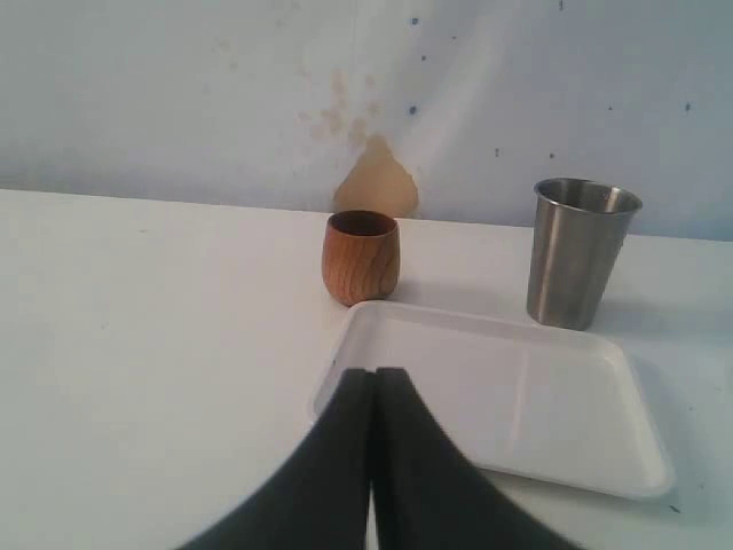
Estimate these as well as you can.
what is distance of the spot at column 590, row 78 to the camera 663 mm
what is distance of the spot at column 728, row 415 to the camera 410 mm
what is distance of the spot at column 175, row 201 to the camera 815 mm
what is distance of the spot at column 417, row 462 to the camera 80 mm
